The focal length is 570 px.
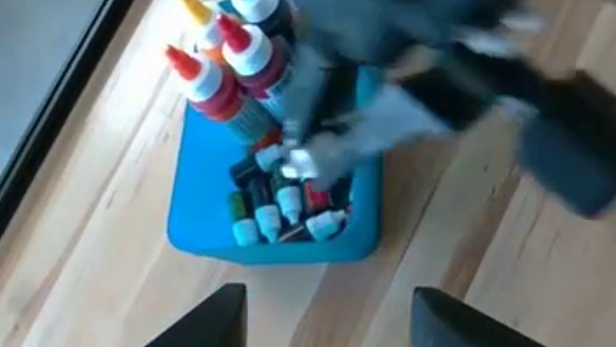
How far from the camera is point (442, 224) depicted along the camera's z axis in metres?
0.350

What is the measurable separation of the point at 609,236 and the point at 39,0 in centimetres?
239.8

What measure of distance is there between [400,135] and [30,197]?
1.405 ft

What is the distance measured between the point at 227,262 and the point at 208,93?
123mm

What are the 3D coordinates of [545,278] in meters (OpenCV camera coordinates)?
(0.131, 0.058, 0.314)

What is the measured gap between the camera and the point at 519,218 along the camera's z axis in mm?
333

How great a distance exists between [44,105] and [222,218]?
0.816ft

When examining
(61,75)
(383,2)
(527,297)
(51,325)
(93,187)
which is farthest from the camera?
(61,75)

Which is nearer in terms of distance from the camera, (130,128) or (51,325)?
(51,325)

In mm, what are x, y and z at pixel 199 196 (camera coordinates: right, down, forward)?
(-75, 16, 387)

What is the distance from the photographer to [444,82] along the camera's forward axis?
0.201 meters

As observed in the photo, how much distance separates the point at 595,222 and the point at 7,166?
1.604 ft

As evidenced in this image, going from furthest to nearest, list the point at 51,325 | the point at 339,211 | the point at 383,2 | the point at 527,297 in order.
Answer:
1. the point at 51,325
2. the point at 339,211
3. the point at 527,297
4. the point at 383,2

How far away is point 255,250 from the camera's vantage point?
337 mm

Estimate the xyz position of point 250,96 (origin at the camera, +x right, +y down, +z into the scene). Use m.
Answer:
(-0.039, -0.051, 0.382)

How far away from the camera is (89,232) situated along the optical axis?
1.546ft

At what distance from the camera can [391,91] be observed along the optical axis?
0.203m

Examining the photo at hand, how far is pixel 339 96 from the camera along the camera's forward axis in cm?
24.9

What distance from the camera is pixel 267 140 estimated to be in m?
0.409

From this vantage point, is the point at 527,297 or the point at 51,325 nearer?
the point at 527,297

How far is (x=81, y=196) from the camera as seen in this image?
0.493 m

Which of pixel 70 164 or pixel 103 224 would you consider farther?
pixel 70 164

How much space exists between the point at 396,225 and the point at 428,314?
0.271 meters
